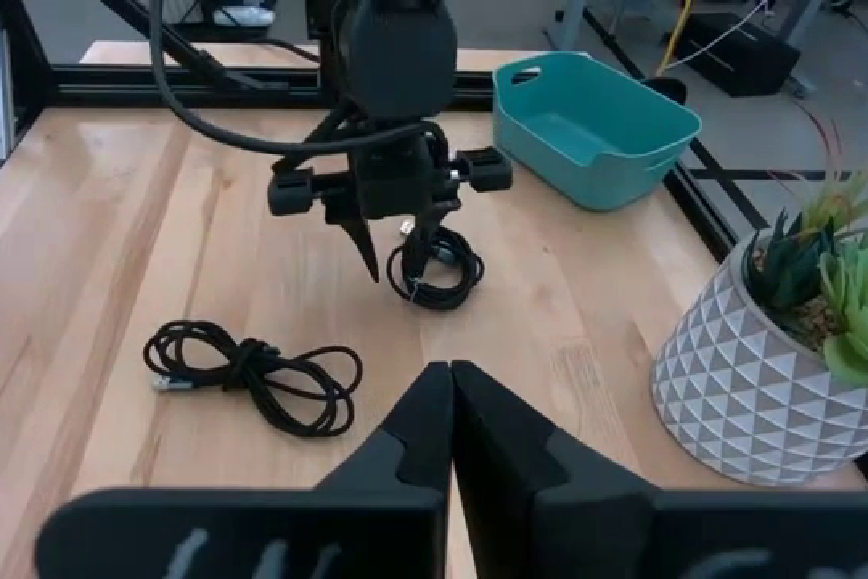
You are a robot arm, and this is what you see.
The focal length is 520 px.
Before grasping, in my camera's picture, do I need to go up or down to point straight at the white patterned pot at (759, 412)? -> down
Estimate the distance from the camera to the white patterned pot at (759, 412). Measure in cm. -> 29.6
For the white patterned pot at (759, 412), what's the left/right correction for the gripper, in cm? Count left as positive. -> -19.8
